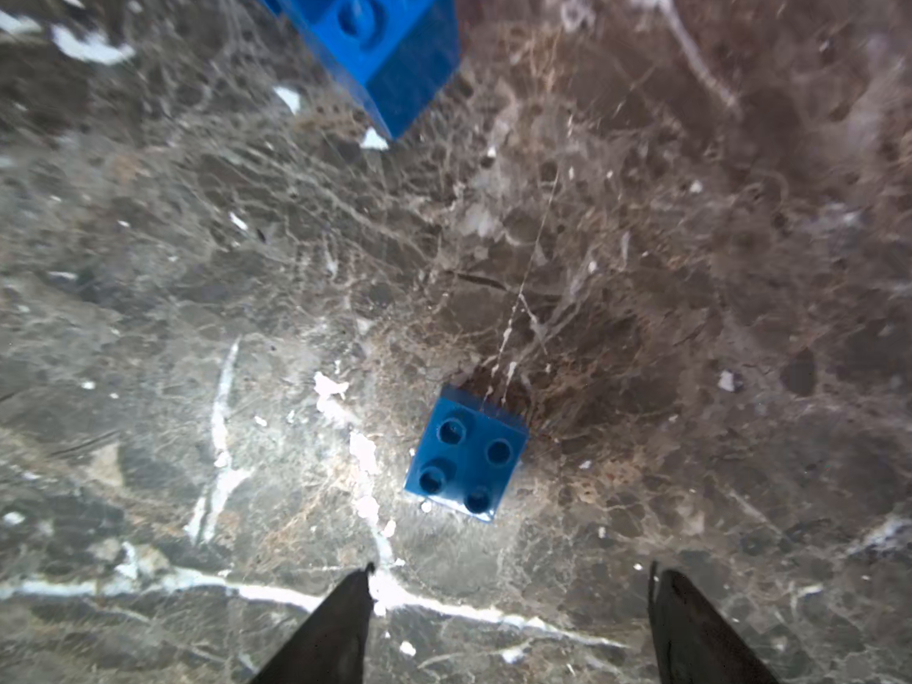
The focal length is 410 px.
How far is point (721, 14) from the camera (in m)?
0.139
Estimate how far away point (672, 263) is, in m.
0.150
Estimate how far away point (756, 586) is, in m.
0.172
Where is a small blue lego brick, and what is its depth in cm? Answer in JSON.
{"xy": [473, 442], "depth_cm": 13.3}
